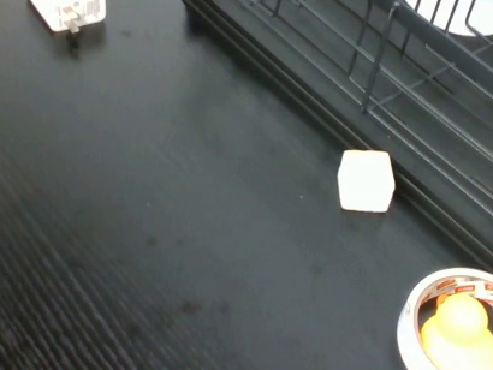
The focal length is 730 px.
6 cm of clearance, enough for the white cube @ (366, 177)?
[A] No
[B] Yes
B
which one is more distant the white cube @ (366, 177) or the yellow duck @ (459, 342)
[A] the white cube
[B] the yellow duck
A
